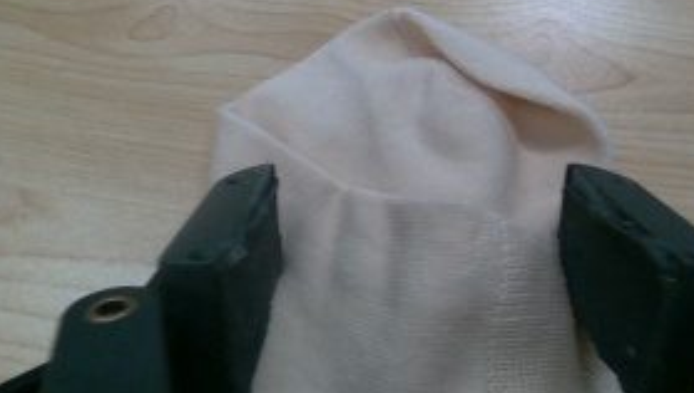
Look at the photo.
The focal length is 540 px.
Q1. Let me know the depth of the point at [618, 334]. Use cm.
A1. 7.4 cm.

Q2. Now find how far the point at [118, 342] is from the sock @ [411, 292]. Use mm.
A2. 43 mm.

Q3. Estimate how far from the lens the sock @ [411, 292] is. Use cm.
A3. 8.6 cm.

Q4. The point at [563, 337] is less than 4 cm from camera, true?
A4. No.

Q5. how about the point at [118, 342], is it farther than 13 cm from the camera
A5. No.

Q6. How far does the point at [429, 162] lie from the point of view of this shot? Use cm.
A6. 9.8 cm.

